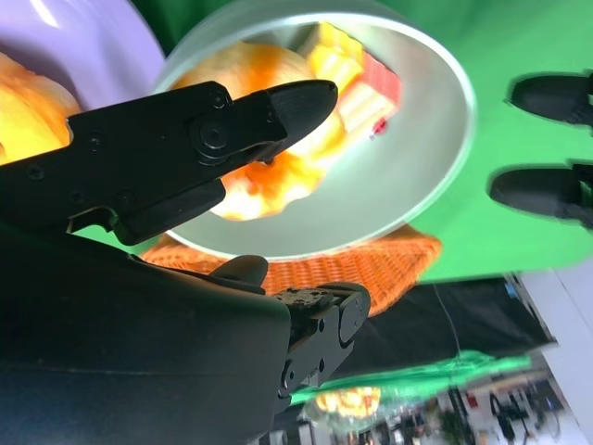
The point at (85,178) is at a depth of 6.5 cm.
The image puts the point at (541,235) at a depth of 60.7 cm.
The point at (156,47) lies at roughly 19.9 cm from the camera.
